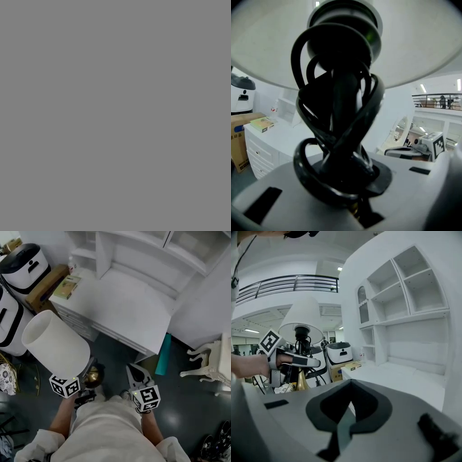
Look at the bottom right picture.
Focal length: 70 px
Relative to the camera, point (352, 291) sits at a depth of 148 cm.
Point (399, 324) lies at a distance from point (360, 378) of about 75 cm.
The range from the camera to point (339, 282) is 217 cm.
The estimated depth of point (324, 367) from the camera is 132 cm.
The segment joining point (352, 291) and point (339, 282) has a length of 133 cm.
